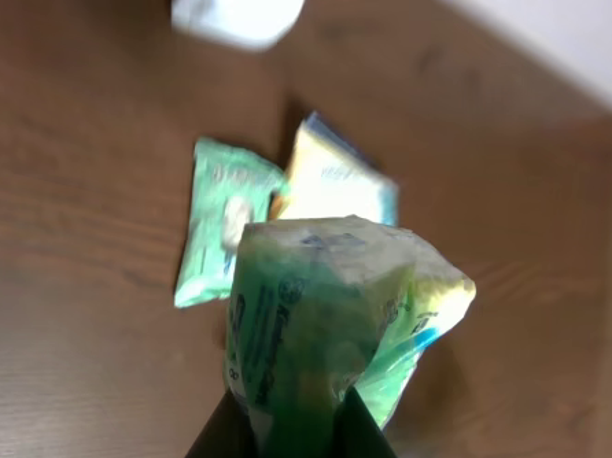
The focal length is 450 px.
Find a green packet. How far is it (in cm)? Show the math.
Position in the image: (239, 178)
Edge pixels: (221, 297), (242, 149)
Size in pixels = √((242 − 221)² + (297 − 149)²) = 149 px
Physical size ≈ 11.3 cm
Depth = focal length × physical size ÷ size in pixels = 450 × 11.3 ÷ 149 = 34.1 cm
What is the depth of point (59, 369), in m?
0.300
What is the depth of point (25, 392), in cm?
28.9
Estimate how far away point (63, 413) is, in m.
0.303
